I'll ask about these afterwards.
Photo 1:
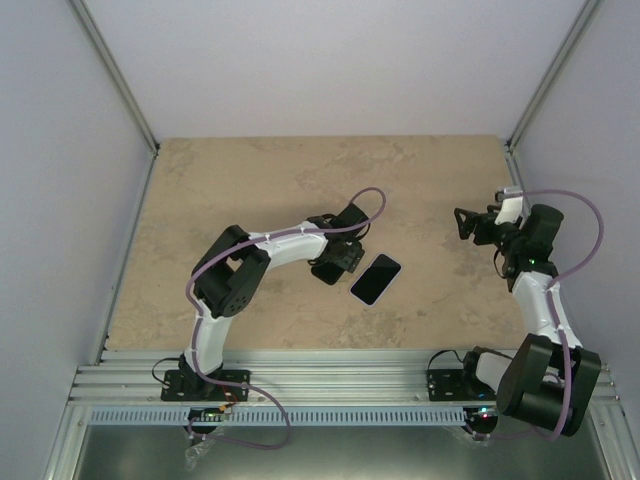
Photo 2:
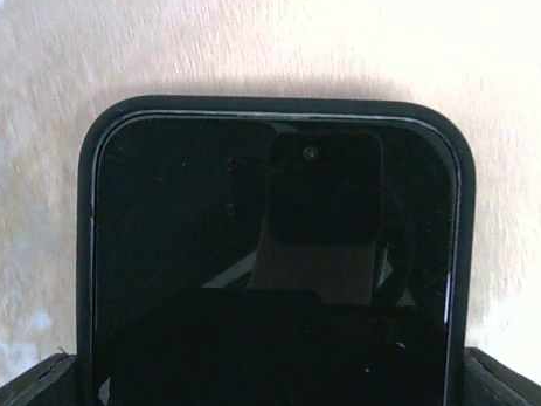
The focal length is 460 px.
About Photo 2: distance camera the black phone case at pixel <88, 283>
9.0 centimeters
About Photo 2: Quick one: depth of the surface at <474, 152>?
9.5 centimeters
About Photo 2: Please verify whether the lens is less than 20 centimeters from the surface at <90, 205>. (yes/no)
Yes
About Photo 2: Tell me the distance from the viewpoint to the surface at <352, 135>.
8.8 centimeters
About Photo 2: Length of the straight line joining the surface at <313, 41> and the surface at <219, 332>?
6.2 centimeters
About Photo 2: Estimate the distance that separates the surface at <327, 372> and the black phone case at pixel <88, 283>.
5.1 centimeters
